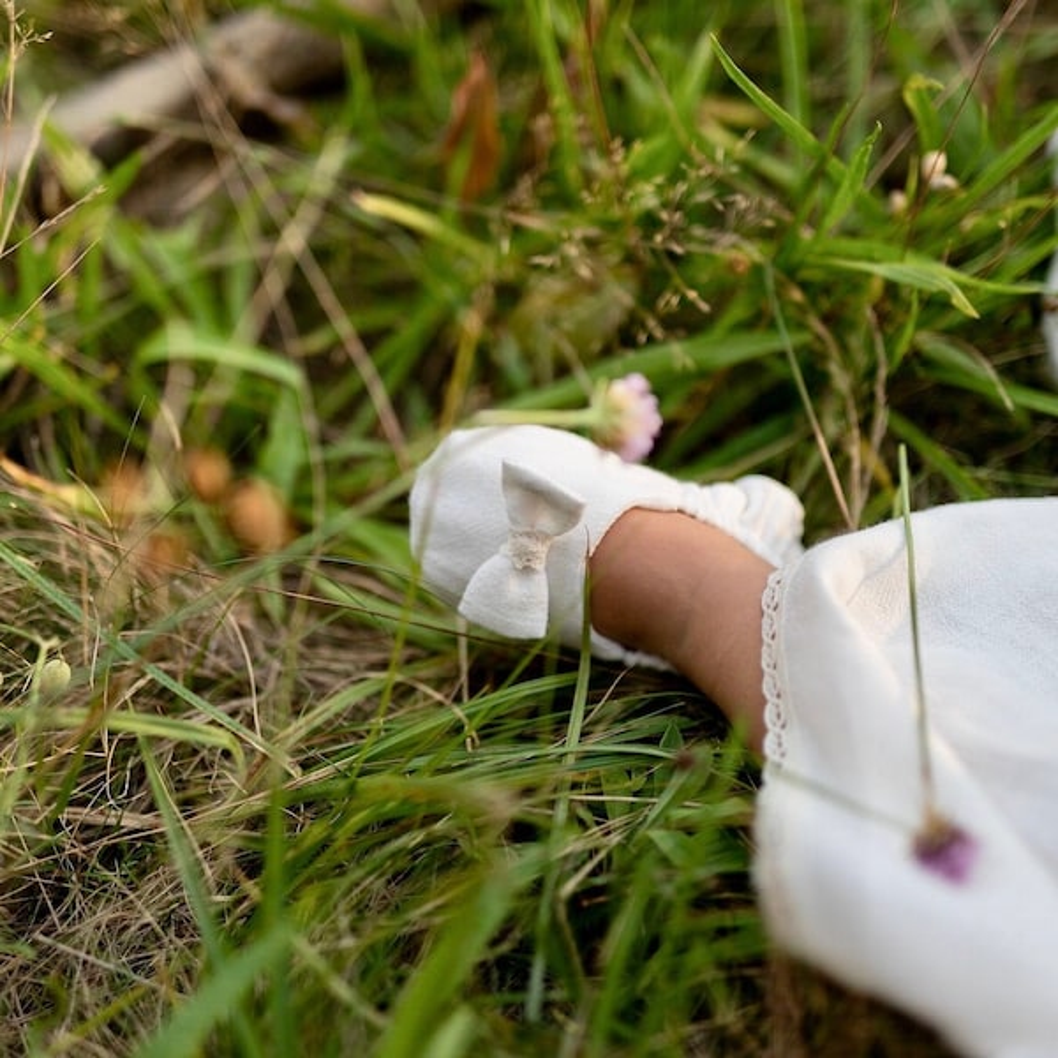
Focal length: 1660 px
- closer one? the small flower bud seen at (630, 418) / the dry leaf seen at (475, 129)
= small flower bud
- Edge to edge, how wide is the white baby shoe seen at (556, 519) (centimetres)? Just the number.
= 5.4
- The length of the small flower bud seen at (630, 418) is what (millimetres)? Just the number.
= 24
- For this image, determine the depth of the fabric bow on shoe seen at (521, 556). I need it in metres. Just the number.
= 0.409
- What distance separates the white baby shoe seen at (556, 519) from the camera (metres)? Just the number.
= 0.402
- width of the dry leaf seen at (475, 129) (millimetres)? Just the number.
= 17
